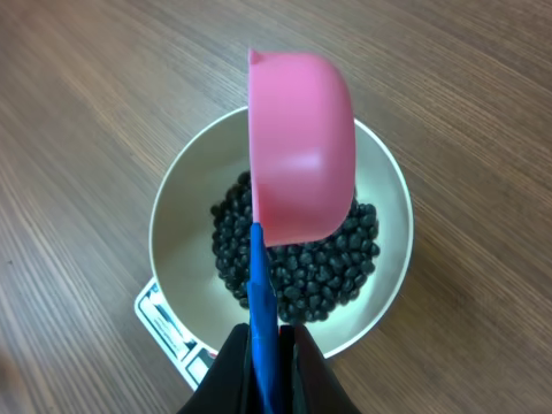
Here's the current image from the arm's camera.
> Does the camera see point x=112, y=204 from a shorter distance than point x=353, y=219?
[A] No [B] Yes
A
> Would point x=386, y=248 be more than 0.5 metres from the camera in this shot?
[A] Yes [B] No
B
> Measure point x=112, y=204 to point x=536, y=110, straight line.
[A] 0.403 metres [B] 0.863 metres [C] 1.848 metres
A
> How far back from the lens is point x=536, y=110?
[A] 0.088 metres [B] 0.299 metres [C] 0.199 metres [D] 0.133 metres
B
> i need the depth for point x=274, y=191
[A] 0.234 metres [B] 0.109 metres
B
